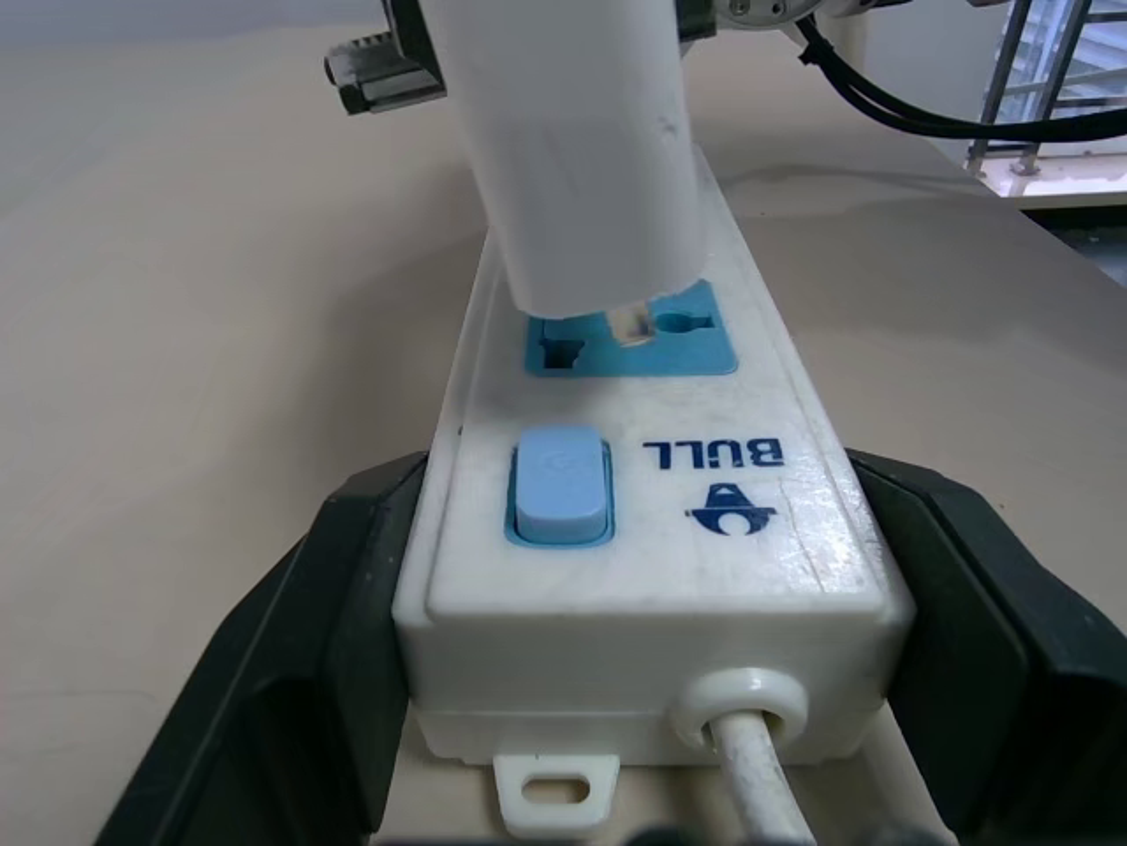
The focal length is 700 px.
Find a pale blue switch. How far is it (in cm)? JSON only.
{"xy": [560, 467], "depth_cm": 8.5}
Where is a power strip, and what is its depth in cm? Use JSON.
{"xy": [566, 661], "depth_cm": 7.8}
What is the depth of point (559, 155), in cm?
6.5
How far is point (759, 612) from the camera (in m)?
0.073
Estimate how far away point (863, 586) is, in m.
0.074
